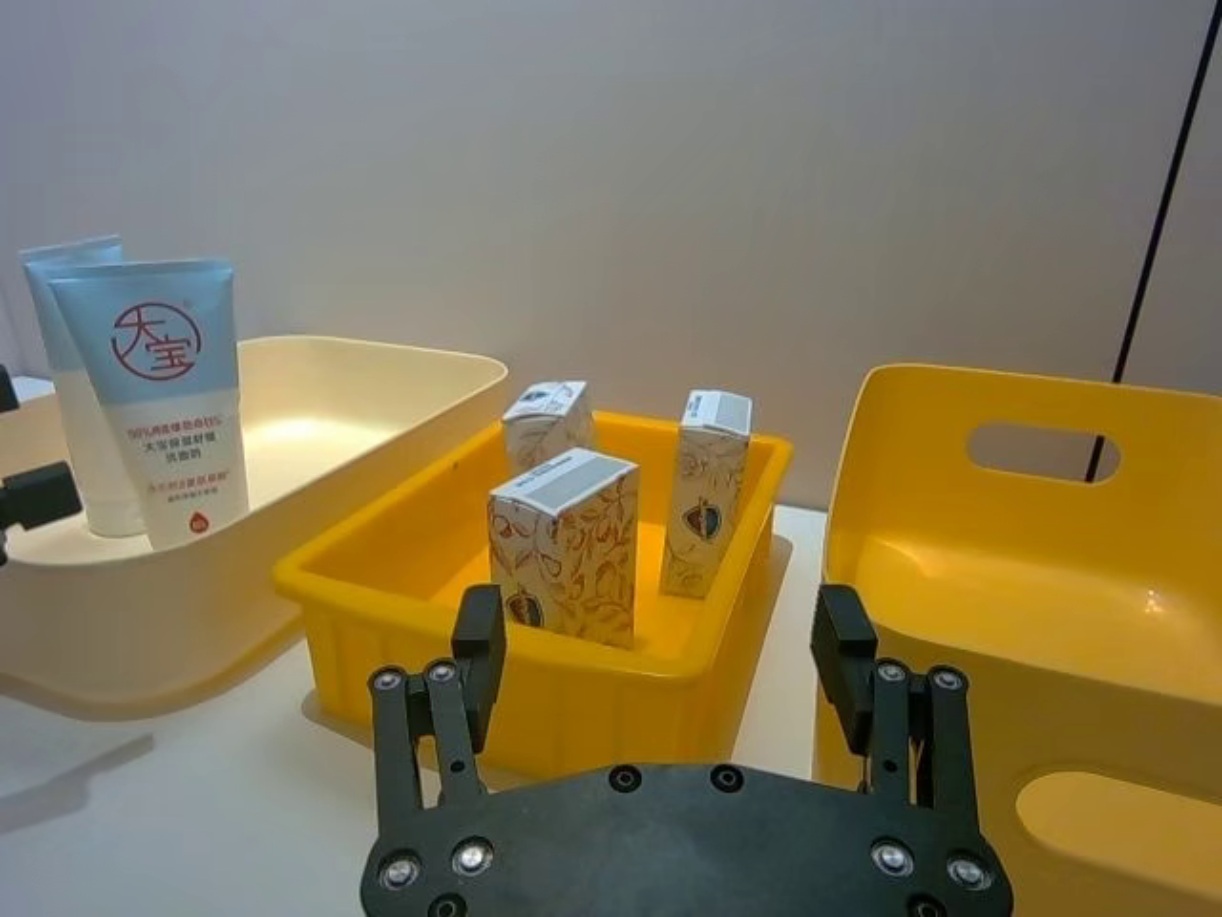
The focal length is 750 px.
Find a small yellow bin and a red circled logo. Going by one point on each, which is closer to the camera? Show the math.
Small yellow bin: pixel (367, 612), depth ≈ 27.5 cm
Red circled logo: pixel (155, 342), depth ≈ 36.5 cm
Compare the depths: 27.5 < 36.5
Closer to the camera: small yellow bin
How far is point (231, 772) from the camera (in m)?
0.294
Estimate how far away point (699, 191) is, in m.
0.481
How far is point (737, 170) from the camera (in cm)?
46.8
